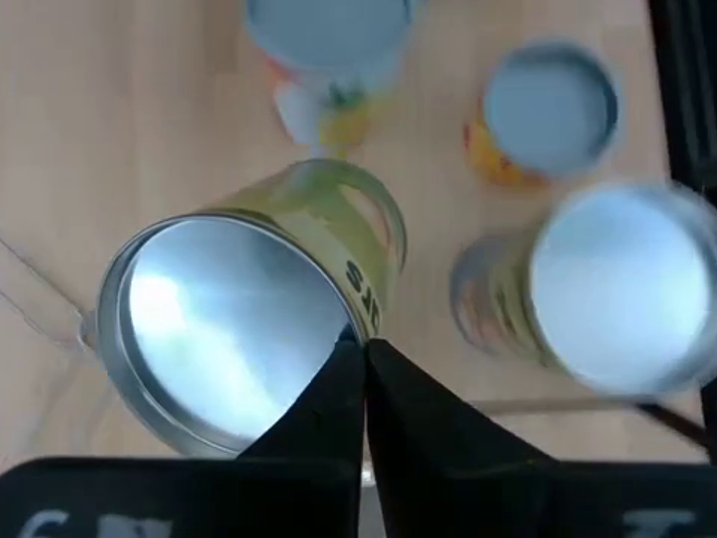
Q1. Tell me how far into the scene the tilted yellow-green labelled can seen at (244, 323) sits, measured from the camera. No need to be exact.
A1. 126 millimetres.

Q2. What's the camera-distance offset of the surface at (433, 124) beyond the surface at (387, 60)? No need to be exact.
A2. 82 millimetres.

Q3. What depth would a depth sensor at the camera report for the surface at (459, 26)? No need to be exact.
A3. 267 millimetres.

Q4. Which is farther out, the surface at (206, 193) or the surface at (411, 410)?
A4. The surface at (206, 193).

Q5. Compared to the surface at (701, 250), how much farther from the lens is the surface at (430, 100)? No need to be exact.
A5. 101 millimetres.

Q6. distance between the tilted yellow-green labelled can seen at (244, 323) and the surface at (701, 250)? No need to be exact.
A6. 143 millimetres.

